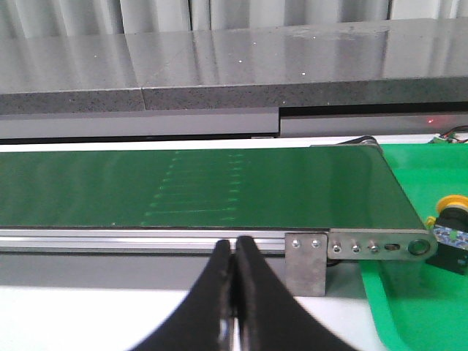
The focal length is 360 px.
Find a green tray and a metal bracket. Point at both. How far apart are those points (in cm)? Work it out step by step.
Green tray: at (418, 300), depth ≈ 29.6 cm
Metal bracket: at (304, 248), depth ≈ 29.1 cm
Gap across the image ≈ 10.3 cm
Depth gap = 29.6 − 29.1 = 0.5 cm
Straight-line distance = √(gap across the image² + depth gap²) = √(10.3² + 0.5²) = 10.3 cm
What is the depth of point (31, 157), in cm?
44.3
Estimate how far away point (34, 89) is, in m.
0.605
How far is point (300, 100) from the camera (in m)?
0.563
